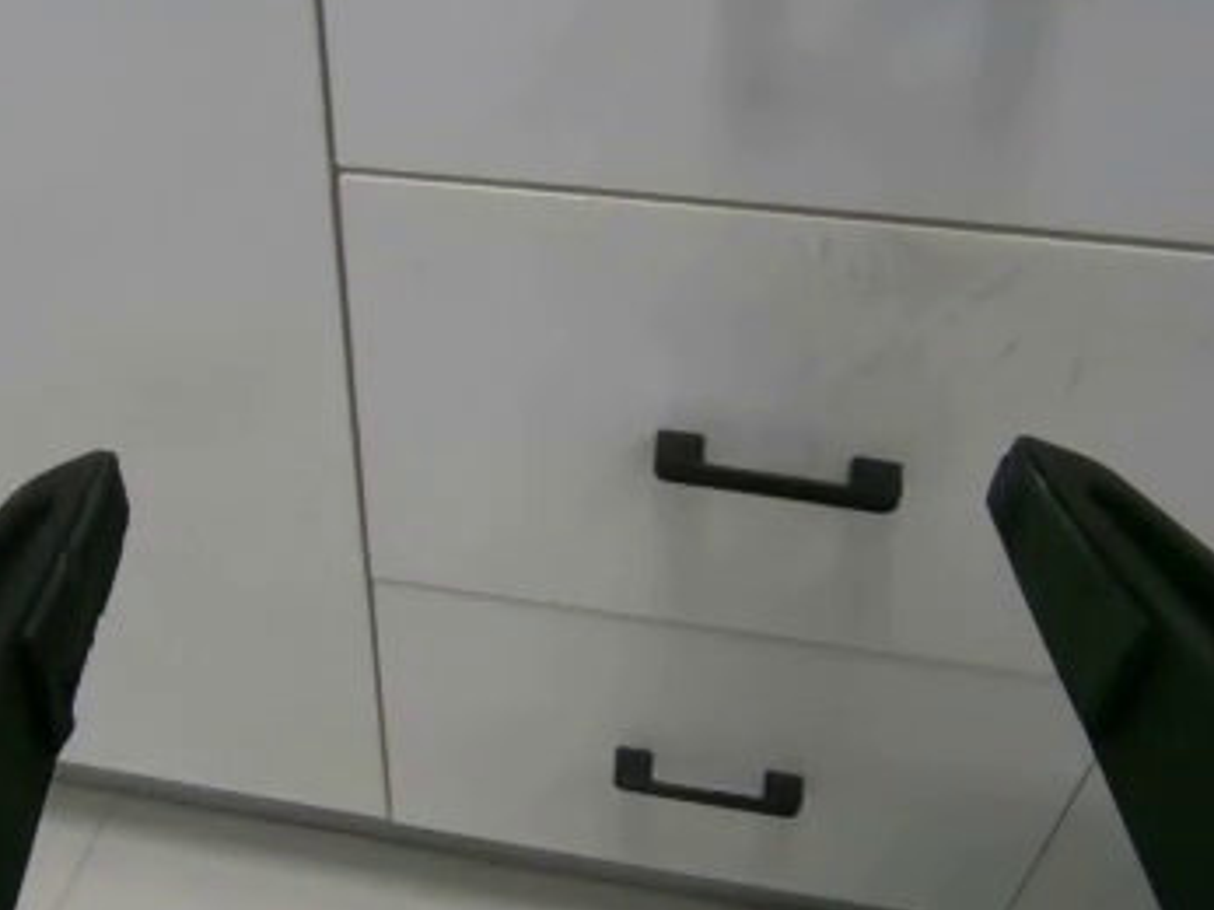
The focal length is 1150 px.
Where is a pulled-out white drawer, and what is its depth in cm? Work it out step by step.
Pixel: (928, 754)
Edges: (386, 708), (1057, 809)
Size in pixels = sqrt((1057 - 386)**2 + (809 - 708)**2) = 679 px
True size ~ 34.5 cm
Depth = focal length * true size / size in pixels = 1150 * 34.5 / 679 = 58.4 cm
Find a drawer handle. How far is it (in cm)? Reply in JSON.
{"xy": [781, 796], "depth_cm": 58.6}
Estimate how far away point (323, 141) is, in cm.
41.6
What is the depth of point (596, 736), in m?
0.597
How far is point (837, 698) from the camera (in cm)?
54.8
